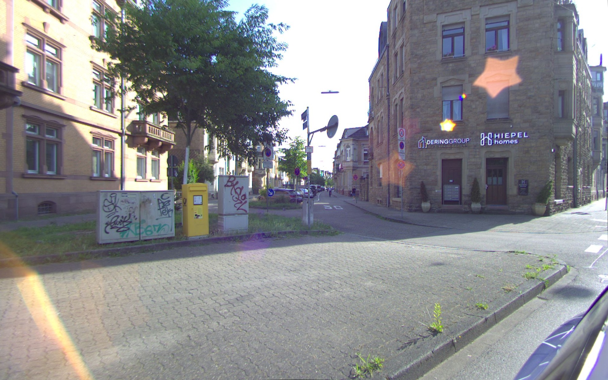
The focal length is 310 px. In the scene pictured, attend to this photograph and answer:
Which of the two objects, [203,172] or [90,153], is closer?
[90,153]

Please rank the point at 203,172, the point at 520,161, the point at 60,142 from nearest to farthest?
1. the point at 60,142
2. the point at 520,161
3. the point at 203,172

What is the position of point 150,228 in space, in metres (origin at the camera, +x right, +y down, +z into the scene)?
(-3.20, 0.86, 6.72)

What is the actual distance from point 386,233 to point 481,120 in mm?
11461

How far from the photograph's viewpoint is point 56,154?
593 inches

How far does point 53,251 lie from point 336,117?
21.2ft

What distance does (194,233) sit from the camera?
7.36 metres

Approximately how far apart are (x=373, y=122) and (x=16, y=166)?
25709mm

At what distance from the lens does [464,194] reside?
1793 cm

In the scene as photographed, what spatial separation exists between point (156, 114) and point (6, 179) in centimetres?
767

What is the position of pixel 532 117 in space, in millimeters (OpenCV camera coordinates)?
(12276, -3502, 16627)

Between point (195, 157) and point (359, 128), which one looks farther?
point (359, 128)

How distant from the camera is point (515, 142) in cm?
1694

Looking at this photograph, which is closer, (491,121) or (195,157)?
(491,121)

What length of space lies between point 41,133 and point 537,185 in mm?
24389

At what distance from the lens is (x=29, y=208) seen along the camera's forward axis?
1333 cm

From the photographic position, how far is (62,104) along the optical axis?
15.3m

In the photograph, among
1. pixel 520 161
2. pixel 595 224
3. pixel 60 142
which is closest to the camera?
pixel 595 224

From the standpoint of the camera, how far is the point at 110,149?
61.9 ft

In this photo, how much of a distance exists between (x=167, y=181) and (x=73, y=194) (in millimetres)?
10119

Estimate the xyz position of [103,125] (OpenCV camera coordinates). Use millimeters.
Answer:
(-11260, -3342, 18010)

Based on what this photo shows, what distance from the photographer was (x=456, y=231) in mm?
11295

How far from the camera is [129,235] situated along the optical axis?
21.2 ft
